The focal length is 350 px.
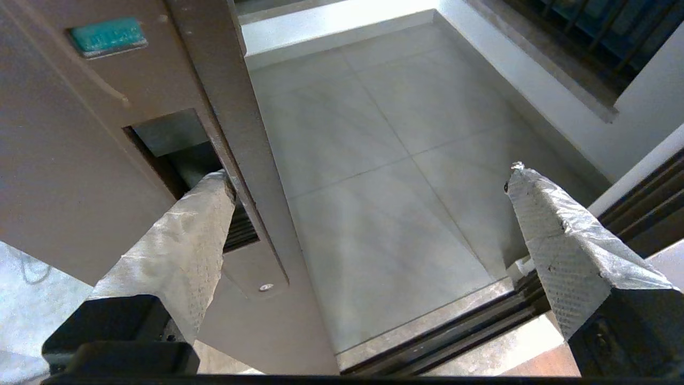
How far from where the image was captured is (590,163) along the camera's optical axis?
1433mm

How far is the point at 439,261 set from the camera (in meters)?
1.296

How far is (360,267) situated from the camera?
129.3 cm

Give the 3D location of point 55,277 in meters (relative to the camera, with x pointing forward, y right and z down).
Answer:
(1.220, -1.010, 0.287)

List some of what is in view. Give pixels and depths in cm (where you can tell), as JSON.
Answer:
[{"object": "stile", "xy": [158, 87]}, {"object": "floor track", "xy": [481, 326], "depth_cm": 115.3}]

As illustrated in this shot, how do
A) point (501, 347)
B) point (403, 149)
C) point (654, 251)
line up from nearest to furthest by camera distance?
point (654, 251)
point (501, 347)
point (403, 149)

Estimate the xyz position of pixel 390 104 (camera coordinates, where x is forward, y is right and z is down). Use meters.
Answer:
(1.693, 0.236, -0.447)

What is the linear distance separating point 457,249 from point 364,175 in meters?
0.482

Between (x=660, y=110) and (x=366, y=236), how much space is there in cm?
106.3

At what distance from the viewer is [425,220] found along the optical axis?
138.0 cm

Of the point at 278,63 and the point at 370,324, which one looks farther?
the point at 278,63

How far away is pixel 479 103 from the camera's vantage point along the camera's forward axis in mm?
1683

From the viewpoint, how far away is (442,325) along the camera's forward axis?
45.86 inches

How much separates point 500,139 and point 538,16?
0.542 metres

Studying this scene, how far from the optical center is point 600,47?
1.362 m

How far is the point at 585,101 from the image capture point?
134.7cm

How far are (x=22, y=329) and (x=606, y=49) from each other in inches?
92.25
